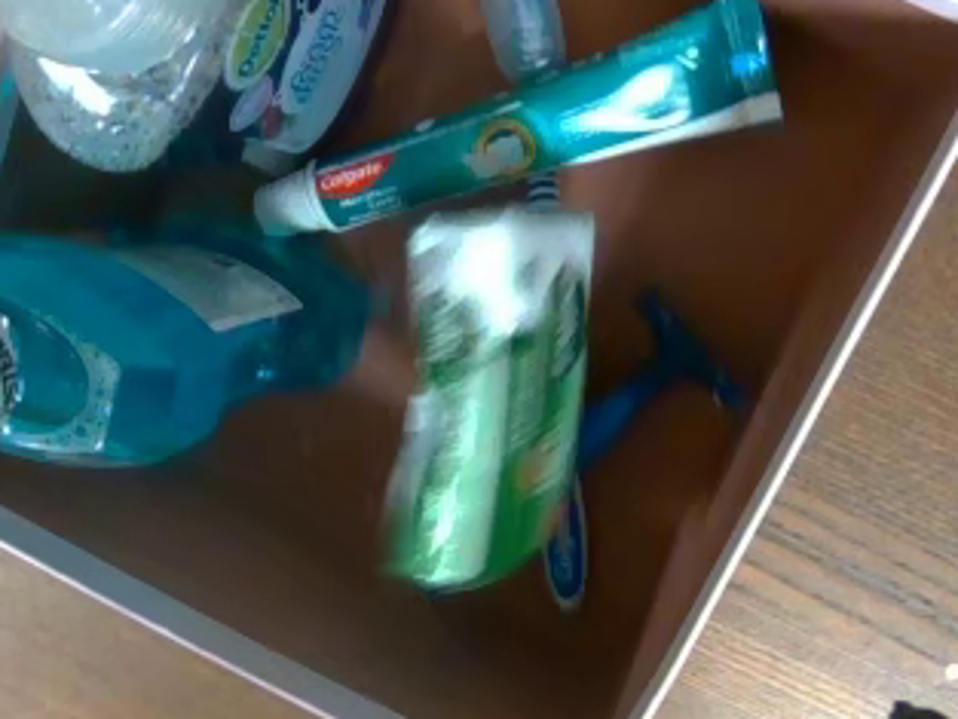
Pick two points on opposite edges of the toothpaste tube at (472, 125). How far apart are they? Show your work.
Real size ≈ 12.6 cm
Edges: (307, 167), (767, 51)
Apparent size = √((767 − 307)² + (167 − 51)²) = 474 px
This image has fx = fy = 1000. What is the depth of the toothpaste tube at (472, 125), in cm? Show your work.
Depth = focal length × real size ÷ apparent size = 1000 × 12.6 ÷ 474 = 26.6 cm
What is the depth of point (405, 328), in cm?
30.8
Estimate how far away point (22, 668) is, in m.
0.368
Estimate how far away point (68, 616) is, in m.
0.358
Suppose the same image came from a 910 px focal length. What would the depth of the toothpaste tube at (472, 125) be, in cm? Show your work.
Depth = focal length × real size ÷ apparent size = 910 × 12.6 ÷ 474 = 24.2 cm
